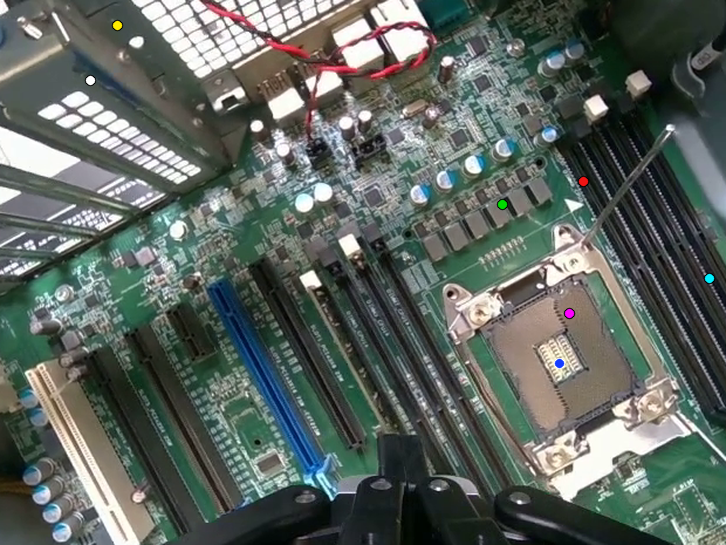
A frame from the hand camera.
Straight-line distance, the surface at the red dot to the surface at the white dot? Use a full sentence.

The 3D distance between the surface at the red dot and the surface at the white dot comes to 7.2 inches.

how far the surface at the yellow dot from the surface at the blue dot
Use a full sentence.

In the real scene, the surface at the yellow dot and the surface at the blue dot are separated by 8.0 inches, point to point.

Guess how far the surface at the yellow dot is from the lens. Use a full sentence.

Along the camera's viewing axis, the surface at the yellow dot is 4.9 inches out.

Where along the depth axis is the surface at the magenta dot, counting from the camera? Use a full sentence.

The range from the camera to the surface at the magenta dot is 7.9 inches.

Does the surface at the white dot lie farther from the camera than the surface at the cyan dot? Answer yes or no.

No.

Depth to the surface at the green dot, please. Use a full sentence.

The distance from the camera to the surface at the green dot comes out to 7.9 inches.

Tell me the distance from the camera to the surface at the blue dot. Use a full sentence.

The estimated depth of the surface at the blue dot from the camera is 8.0 inches.

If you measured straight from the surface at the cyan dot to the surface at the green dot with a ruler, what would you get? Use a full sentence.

distance from the surface at the cyan dot to the surface at the green dot is roughly 3.8 inches

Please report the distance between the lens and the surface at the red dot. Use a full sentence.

The camera is separated from the surface at the red dot by 7.8 inches.

